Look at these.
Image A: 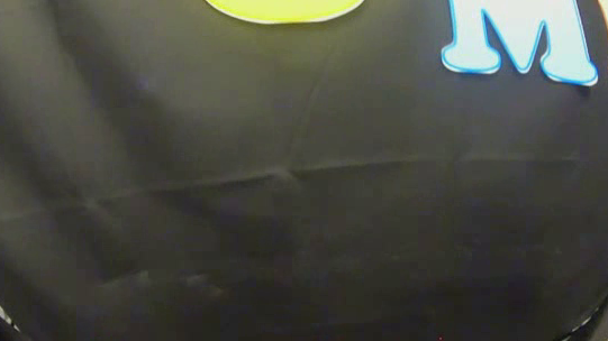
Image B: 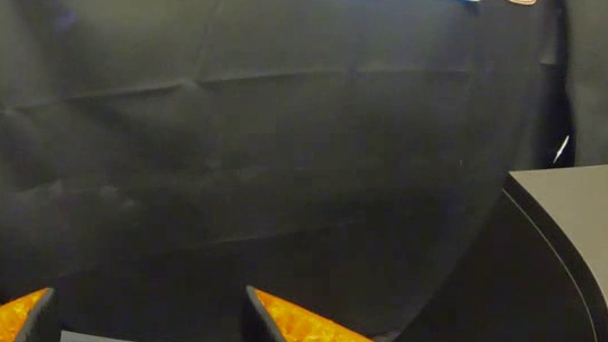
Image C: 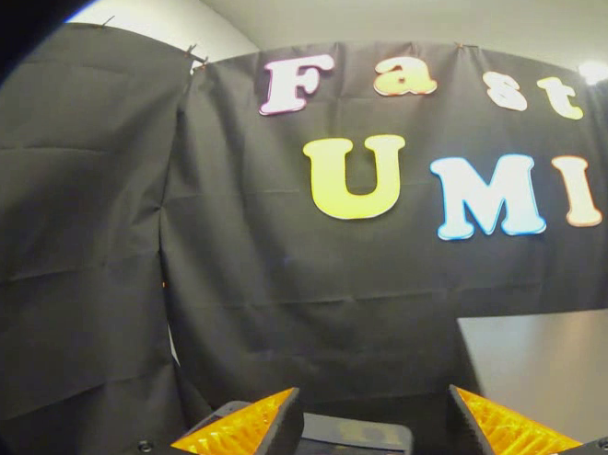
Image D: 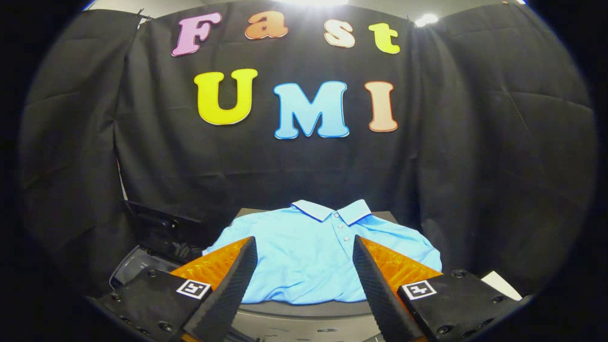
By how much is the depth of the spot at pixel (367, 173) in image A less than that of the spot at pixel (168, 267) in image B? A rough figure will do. 115 mm.
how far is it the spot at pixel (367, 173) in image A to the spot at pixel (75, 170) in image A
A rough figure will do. 473 mm.
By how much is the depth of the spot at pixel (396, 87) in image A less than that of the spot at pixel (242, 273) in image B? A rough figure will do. 238 mm.
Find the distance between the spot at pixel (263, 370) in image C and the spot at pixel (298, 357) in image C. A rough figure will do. 125 mm.
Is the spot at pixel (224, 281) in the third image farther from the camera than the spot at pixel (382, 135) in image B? Yep.
